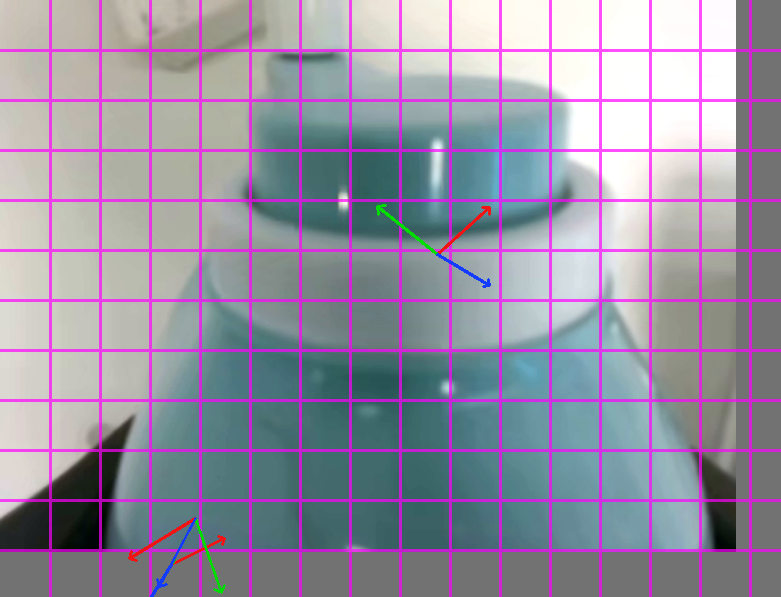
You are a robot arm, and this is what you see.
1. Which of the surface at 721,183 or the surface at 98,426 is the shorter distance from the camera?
The surface at 721,183
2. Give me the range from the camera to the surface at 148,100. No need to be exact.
25 centimeters
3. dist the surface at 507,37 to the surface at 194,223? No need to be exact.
12 centimeters
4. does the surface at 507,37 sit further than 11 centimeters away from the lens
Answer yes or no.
Yes
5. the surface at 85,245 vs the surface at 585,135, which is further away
The surface at 85,245
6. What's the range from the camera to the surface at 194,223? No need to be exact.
25 centimeters
